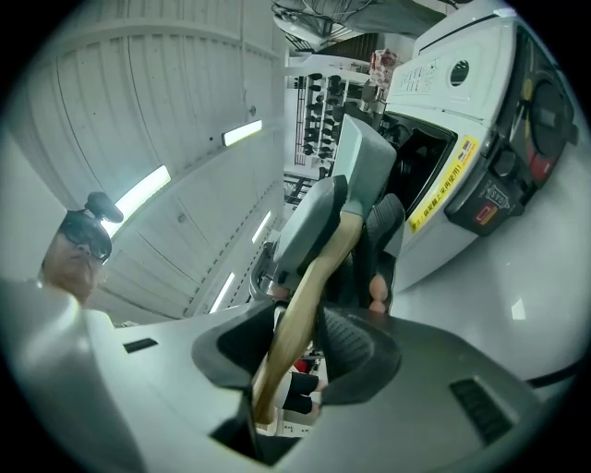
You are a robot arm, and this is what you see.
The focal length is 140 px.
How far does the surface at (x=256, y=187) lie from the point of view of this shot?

3.48 metres

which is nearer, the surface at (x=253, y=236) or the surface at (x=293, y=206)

the surface at (x=253, y=236)

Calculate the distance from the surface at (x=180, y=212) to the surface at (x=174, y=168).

0.61 metres

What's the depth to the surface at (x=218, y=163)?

2.04 metres

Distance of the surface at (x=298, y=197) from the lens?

4.63 metres

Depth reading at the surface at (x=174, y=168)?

1.35 metres

